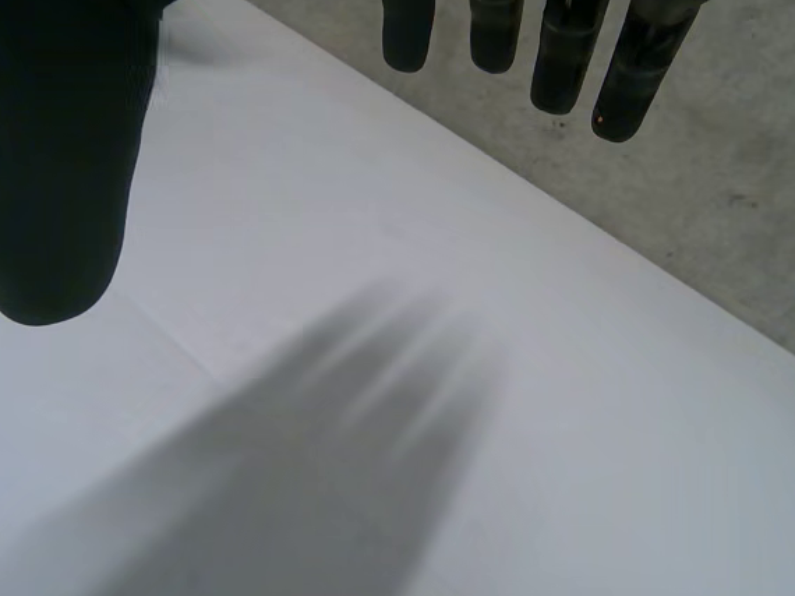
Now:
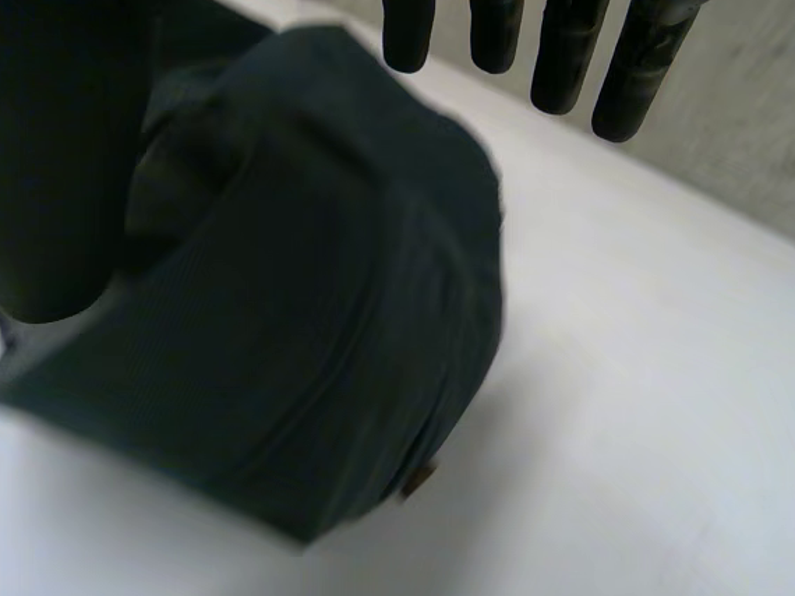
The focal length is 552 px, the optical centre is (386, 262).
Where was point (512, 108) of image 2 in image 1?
[317, 57]
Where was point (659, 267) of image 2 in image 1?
[427, 214]
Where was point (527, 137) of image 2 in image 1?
[326, 87]
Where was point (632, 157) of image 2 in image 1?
[428, 114]
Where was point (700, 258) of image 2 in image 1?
[469, 209]
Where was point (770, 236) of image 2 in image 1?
[539, 194]
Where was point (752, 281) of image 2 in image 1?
[512, 231]
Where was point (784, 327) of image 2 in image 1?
[530, 271]
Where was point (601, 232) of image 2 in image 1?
[379, 180]
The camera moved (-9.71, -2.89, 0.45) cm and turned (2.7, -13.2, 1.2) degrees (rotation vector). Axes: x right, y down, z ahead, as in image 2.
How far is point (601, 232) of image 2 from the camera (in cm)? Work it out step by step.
In image 1: (379, 180)
Lens distortion: small
Corrected for the turn = (379, 180) rotated by (-2.7, 13.2, -1.2) degrees = (506, 204)
Disparity in x = 506 − 601 = -95 px
Pixels from centre = 506 − 386 = 120 px
Depth = (focal length × move right − pixels from centre × move ahead) ÷ disparity = (552 × (-9.71) − 120 × 0.45) ÷ (-95) = (-5359.92 − 54) ÷ (-95) = -5413.92 ÷ (-95) = 57.0 cm
